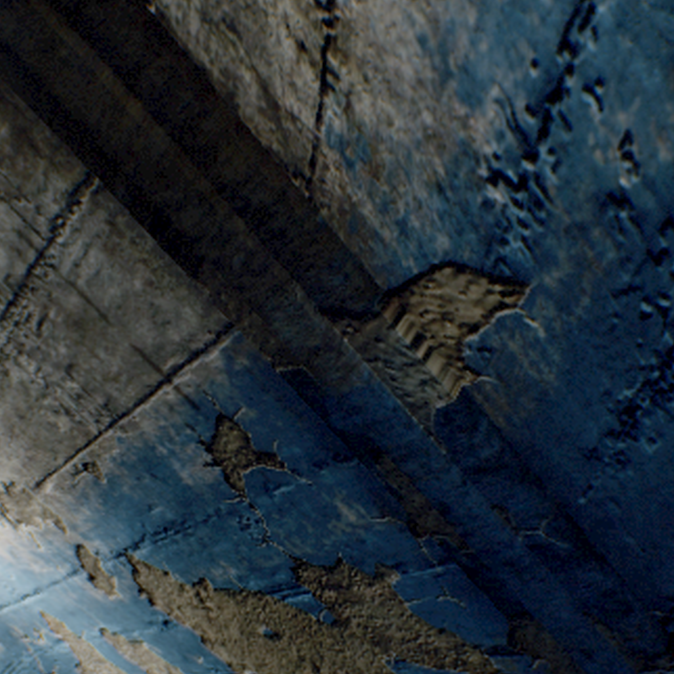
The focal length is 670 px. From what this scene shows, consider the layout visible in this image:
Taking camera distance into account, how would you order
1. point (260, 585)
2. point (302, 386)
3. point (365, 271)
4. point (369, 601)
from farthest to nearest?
point (260, 585), point (369, 601), point (302, 386), point (365, 271)

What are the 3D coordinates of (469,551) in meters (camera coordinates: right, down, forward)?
(0.26, 0.42, 1.26)

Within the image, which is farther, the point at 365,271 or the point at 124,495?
the point at 124,495

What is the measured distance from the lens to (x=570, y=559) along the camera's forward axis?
3.79ft

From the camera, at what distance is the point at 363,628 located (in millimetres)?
1673

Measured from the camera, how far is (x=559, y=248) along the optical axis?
91 centimetres

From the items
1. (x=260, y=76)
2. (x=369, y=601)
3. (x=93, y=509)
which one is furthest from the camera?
(x=93, y=509)

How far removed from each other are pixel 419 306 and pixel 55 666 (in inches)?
132

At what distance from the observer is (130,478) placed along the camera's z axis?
5.69 ft

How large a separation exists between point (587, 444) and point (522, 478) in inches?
4.5

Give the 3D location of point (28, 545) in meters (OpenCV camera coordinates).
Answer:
(-1.17, 0.79, 2.37)

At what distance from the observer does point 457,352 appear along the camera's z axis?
3.50 ft

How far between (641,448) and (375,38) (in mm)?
676

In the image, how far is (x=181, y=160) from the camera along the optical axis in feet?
3.36

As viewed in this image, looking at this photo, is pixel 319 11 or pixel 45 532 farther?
pixel 45 532

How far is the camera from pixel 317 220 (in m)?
1.03

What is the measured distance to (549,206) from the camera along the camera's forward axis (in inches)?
35.1

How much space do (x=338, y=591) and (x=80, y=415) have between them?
2.60ft

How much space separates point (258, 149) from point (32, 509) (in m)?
1.69

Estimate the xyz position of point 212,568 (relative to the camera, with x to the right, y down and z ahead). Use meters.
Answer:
(-0.36, 0.67, 1.84)

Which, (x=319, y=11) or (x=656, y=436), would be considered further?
(x=656, y=436)

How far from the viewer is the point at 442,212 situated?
955 millimetres

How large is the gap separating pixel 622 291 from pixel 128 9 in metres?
0.74
